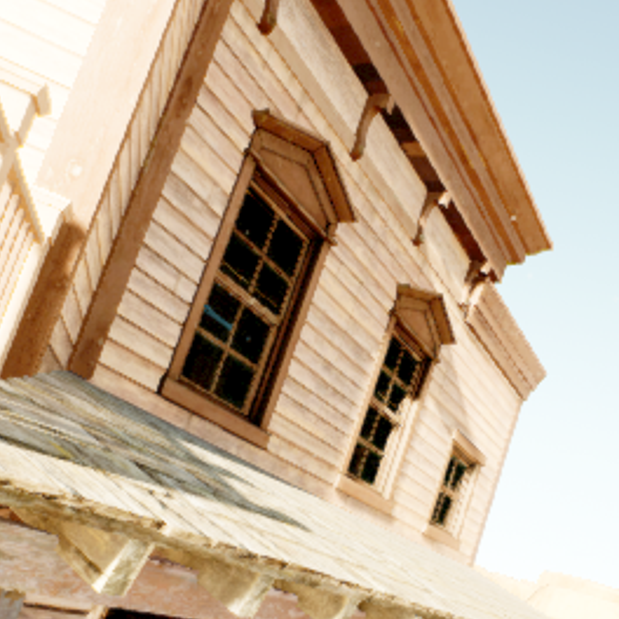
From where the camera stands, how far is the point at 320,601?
3.05 metres

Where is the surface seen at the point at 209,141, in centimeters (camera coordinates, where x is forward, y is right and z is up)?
(533, -64, 103)

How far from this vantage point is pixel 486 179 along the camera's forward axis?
8.15 metres

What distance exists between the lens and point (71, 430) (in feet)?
8.49

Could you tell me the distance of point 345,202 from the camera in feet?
21.3

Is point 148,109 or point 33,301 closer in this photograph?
point 33,301

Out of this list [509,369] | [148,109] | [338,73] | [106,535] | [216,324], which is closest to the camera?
[106,535]

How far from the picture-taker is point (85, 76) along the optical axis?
3671mm

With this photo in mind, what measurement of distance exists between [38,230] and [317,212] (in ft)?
11.3

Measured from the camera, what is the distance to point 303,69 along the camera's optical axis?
605 centimetres

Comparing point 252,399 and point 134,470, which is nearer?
point 134,470

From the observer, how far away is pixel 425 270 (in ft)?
26.5

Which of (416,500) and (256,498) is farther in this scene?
(416,500)

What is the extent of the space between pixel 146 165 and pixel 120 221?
14.8 inches

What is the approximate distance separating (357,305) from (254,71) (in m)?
2.24

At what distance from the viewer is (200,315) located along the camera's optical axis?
5321mm

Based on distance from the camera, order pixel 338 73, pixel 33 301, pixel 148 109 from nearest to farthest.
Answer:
pixel 33 301 < pixel 148 109 < pixel 338 73

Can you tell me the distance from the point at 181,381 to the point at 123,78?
7.23ft

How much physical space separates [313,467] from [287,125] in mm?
2843

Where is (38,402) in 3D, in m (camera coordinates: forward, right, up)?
(2.78, -0.99, -0.36)

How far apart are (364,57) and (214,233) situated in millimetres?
2048

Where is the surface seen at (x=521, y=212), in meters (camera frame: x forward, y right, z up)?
(8.76, 2.39, 0.99)

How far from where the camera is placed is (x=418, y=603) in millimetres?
3393
